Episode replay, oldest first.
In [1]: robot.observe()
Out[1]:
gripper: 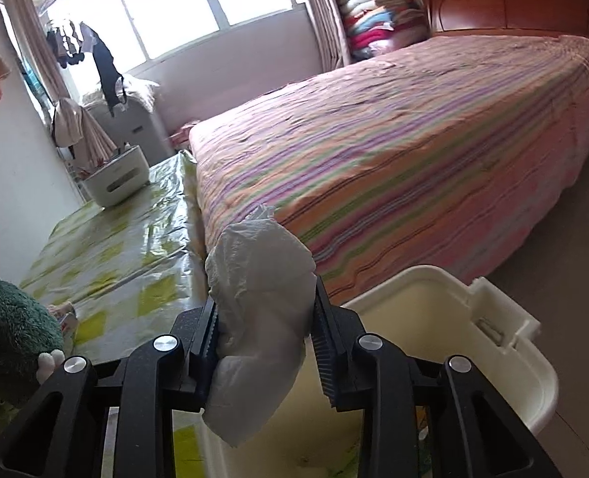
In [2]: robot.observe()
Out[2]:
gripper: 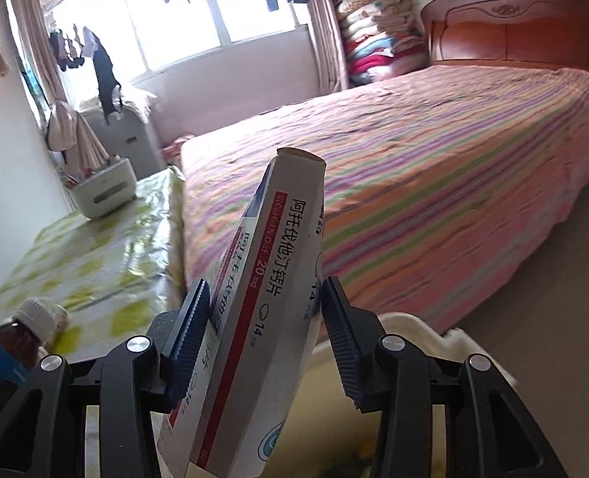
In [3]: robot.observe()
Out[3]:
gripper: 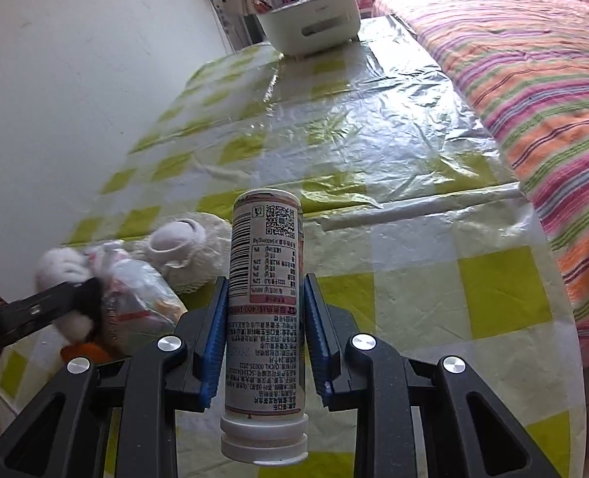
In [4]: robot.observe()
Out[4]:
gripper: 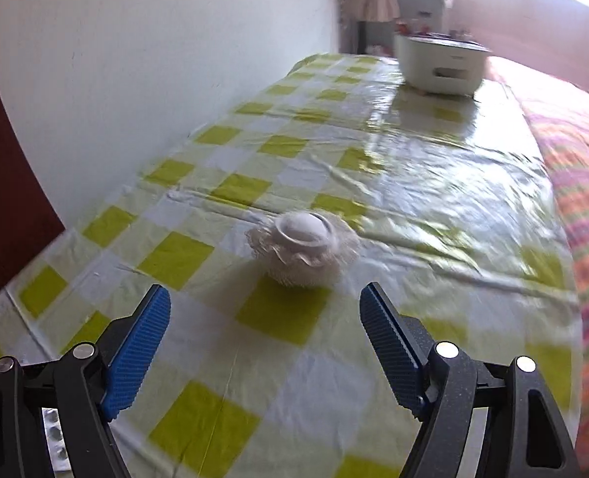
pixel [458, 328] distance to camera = 0.2 meters
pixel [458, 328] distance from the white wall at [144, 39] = 0.7 meters
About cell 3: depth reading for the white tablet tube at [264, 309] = 0.1 meters
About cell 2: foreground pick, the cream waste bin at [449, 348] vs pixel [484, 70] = the cream waste bin at [449, 348]
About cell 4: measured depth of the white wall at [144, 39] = 0.5 meters
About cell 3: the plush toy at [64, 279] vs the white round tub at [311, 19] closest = the plush toy
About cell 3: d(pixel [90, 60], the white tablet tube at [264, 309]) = 0.8 meters
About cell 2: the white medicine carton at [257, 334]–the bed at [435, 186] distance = 0.4 meters
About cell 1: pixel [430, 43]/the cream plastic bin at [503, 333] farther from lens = pixel [430, 43]
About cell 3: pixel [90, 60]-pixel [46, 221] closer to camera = pixel [46, 221]
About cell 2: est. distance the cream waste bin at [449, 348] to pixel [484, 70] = 1.9 meters
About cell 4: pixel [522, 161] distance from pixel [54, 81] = 0.8 meters
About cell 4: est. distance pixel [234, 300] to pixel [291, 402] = 0.1 meters
